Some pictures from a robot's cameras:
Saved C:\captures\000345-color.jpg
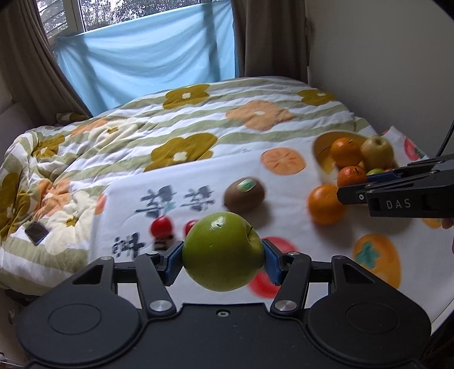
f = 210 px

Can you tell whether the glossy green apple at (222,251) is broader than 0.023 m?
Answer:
Yes
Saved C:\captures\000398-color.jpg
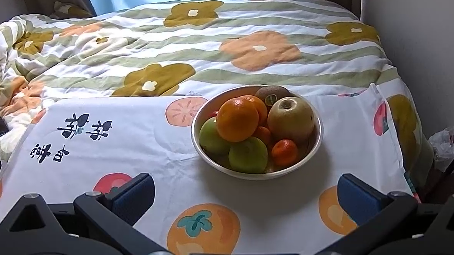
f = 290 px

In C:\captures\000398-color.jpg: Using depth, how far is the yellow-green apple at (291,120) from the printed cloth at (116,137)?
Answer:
That's roughly 0.300 m.
